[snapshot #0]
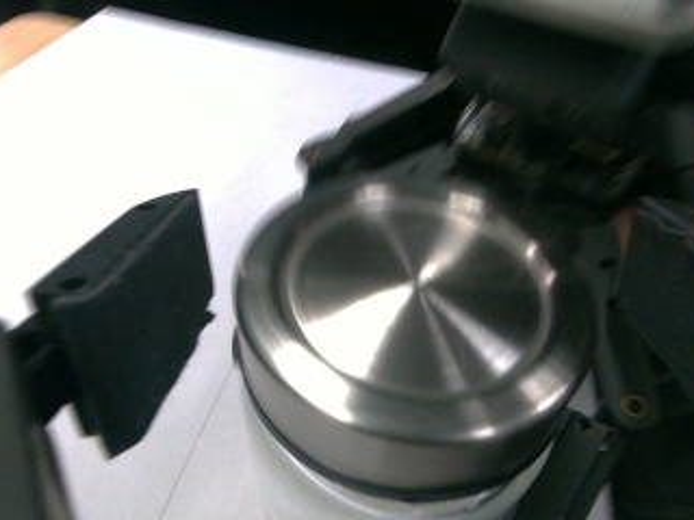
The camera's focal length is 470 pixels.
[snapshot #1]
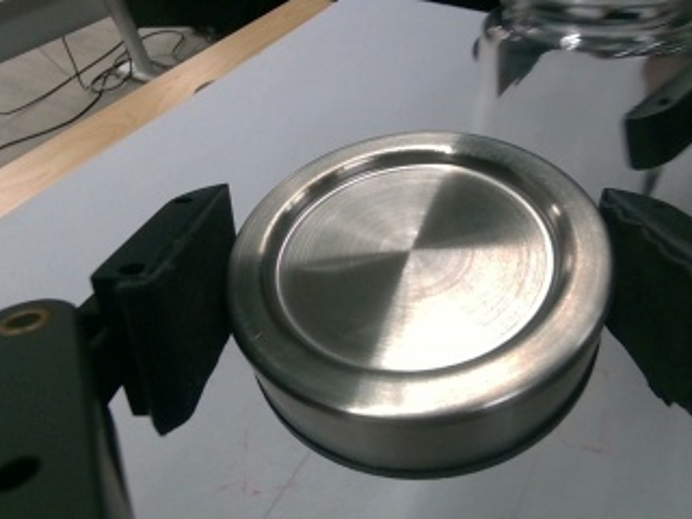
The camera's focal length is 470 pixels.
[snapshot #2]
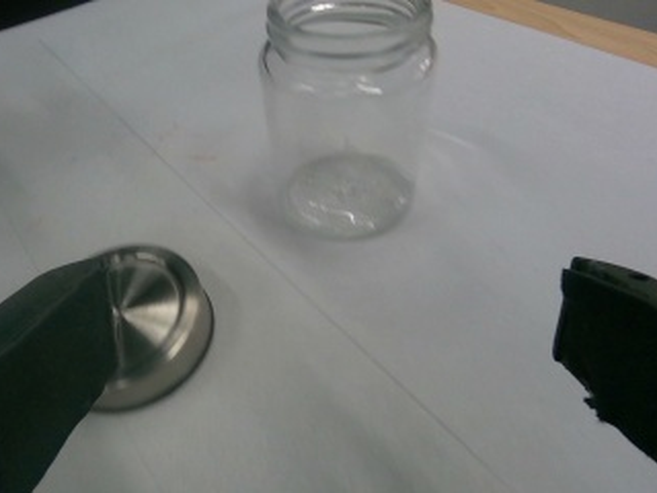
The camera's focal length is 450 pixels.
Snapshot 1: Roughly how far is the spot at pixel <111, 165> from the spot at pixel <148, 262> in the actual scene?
0.369 m

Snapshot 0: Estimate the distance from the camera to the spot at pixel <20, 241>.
0.312 m

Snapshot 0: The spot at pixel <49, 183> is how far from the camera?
0.348 m

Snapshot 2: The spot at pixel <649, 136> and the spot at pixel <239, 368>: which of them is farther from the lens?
the spot at pixel <649, 136>

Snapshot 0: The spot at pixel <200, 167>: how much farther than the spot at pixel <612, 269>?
0.257 m

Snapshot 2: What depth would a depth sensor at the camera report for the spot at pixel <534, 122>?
0.291 m

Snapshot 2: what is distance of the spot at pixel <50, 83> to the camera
0.333 m

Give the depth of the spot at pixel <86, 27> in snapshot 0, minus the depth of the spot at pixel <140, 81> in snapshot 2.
0.167 m

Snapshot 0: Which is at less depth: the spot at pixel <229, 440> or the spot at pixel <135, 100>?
the spot at pixel <229, 440>

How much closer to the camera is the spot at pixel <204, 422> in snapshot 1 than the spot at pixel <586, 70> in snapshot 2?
0.090 m

